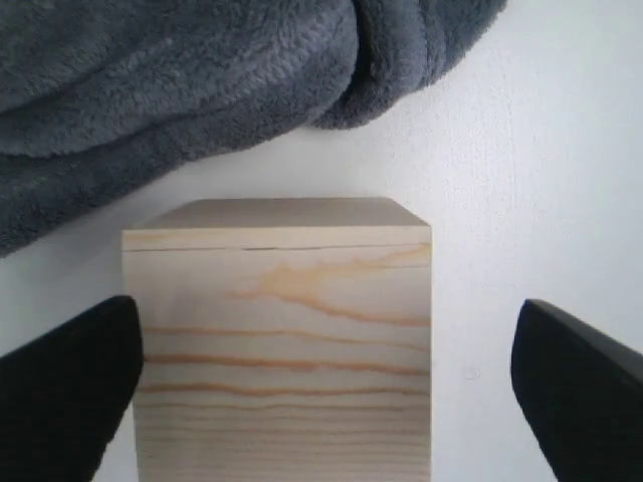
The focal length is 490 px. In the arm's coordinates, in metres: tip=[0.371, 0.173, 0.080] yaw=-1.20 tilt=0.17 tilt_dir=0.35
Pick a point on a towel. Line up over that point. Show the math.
Towel: pixel (122, 92)
Going straight down, the gripper lands at: (325, 338)
Gap right in the picture ≈ -0.063 m
Gap up in the picture ≈ 0.065 m
Picture right, in the arm's axes = (cos(yaw), sin(yaw)) = (cos(-1.20), sin(-1.20)) = (0.362, -0.932)
Picture up, in the arm's axes = (-sin(yaw), cos(yaw)) = (0.932, 0.362)
Move = gap right × picture right + gap up × picture up = -0.063 × (0.362, -0.932) + 0.065 × (0.932, 0.362) = (0.038, 0.082) m
Target = tip + move = (0.371, 0.173) + (0.038, 0.082) = (0.409, 0.255) m
Length of the move = √(0.038² + 0.082²) = 0.090 m
Lined up before moving (within 0.02 m)? 0.090 ≥ 0.02, so no
